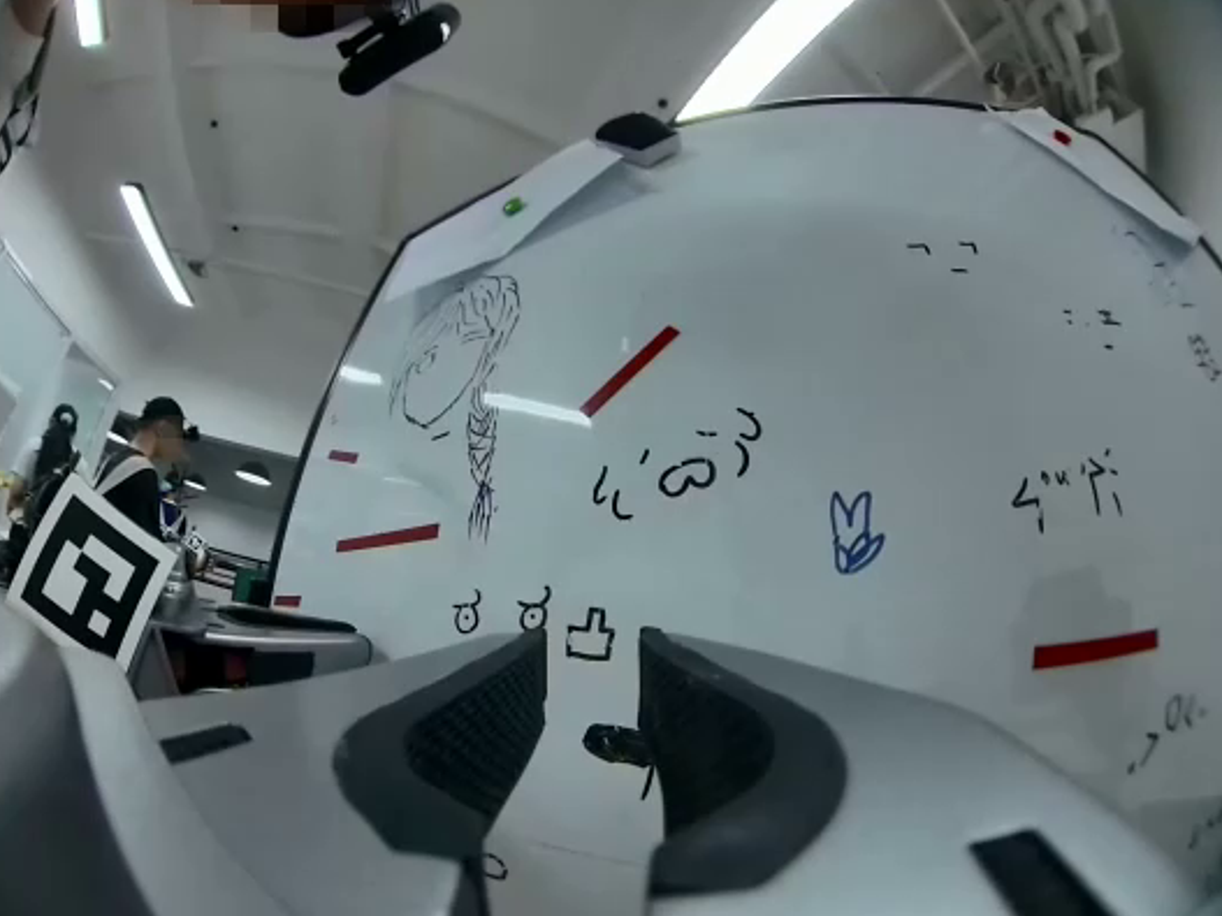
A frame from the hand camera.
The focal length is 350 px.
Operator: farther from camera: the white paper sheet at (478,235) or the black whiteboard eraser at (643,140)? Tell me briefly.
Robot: That would be the white paper sheet.
